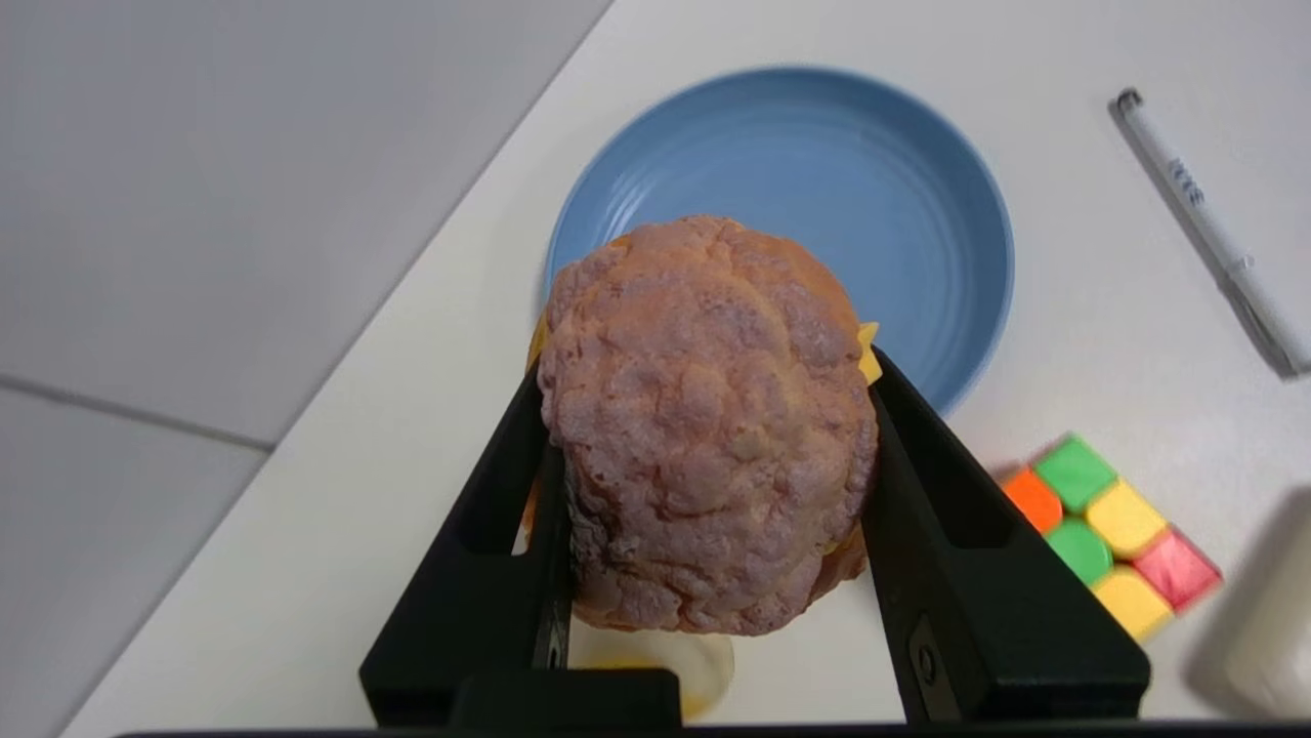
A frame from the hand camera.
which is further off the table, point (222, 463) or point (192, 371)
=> point (192, 371)
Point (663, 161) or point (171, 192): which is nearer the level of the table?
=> point (663, 161)
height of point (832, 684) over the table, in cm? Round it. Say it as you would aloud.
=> zero centimetres
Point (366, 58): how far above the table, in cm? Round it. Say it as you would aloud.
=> ten centimetres
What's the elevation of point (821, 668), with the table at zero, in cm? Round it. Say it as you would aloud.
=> zero centimetres
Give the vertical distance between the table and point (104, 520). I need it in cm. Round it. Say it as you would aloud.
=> six centimetres
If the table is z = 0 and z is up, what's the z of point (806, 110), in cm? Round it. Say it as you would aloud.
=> two centimetres
